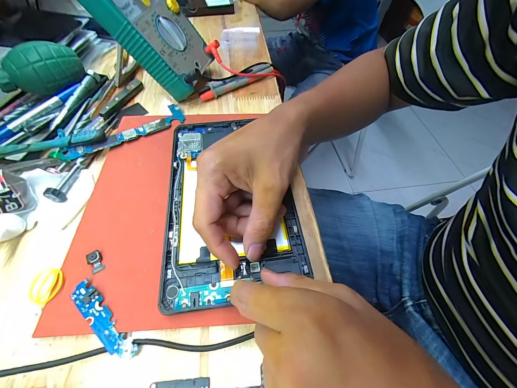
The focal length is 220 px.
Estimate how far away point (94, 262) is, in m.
0.189
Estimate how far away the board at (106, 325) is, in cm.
16.8
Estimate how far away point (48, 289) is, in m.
0.182
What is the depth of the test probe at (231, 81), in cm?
33.8
